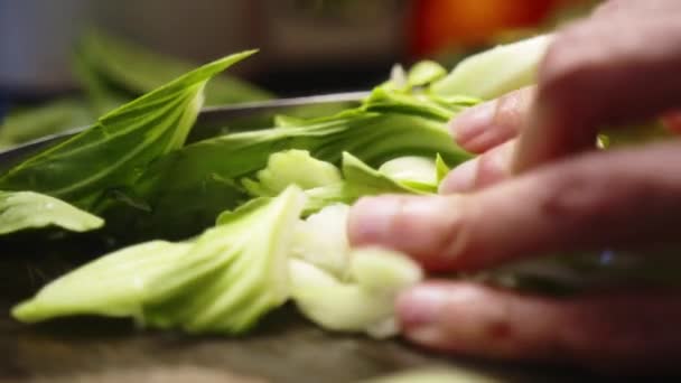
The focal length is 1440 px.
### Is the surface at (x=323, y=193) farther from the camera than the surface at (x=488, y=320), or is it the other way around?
the surface at (x=323, y=193)

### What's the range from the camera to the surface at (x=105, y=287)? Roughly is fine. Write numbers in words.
thirty-six centimetres

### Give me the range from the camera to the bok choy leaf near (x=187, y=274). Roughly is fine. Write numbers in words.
thirty-six centimetres

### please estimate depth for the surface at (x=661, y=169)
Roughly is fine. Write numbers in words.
thirty-one centimetres

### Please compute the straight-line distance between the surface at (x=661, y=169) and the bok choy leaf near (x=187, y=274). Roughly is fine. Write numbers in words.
twelve centimetres

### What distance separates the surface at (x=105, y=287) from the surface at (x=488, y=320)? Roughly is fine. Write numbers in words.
ten centimetres

